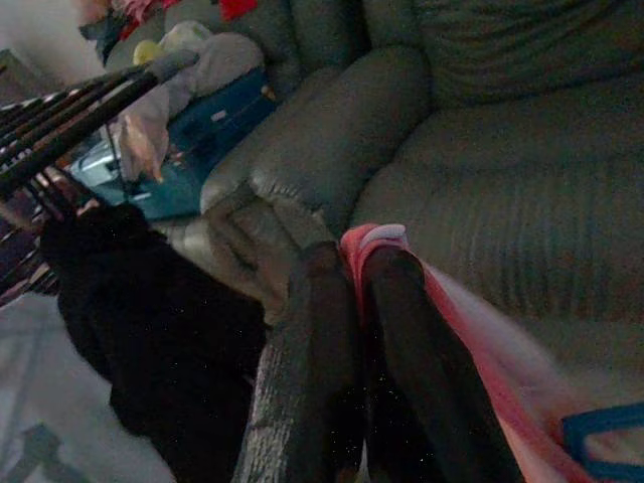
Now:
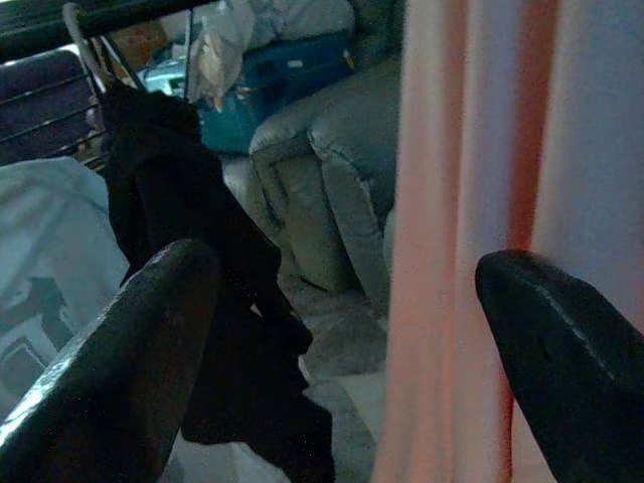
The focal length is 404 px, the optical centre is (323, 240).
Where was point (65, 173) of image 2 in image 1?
[27, 311]
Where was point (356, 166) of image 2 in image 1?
[303, 201]
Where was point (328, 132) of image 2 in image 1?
[268, 176]
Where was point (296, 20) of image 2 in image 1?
[207, 75]
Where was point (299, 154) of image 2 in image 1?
[248, 201]
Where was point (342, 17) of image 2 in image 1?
[251, 56]
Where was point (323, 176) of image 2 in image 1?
[277, 215]
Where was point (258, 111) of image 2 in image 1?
[197, 170]
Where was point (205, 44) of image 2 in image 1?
[127, 125]
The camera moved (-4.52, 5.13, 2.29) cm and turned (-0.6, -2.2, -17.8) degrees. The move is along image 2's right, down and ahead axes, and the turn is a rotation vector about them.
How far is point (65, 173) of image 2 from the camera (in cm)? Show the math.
Same point in image 1: (27, 311)
Lens distortion: small
Without the rotation = (27, 311) rotated by (0.6, 2.2, 17.8) degrees = (44, 216)
Parallax in y = 216 − 173 = 43 px
Pixels from centre = 216 − 240 = -24 px
Depth = (focal length × move down − pixels from centre × move ahead) ÷ parallax = (404 × 5.13 − (-24) × 2.29) ÷ 43 = (2072.52 − (-54.96)) ÷ 43 = 2127.48 ÷ 43 = 49.5 cm
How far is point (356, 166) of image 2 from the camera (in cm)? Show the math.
Same point in image 1: (303, 201)
Lens distortion: small
Without the rotation = (303, 201) rotated by (0.6, 2.2, 17.8) degrees = (332, 195)
Parallax in y = 195 − 166 = 29 px
Pixels from centre = 195 − 240 = -45 px
Depth = (focal length × move down − pixels from centre × move ahead) ÷ parallax = (404 × 5.13 − (-45) × 2.29) ÷ 29 = (2072.52 − (-103.05)) ÷ 29 = 2175.57 ÷ 29 = 75.0 cm
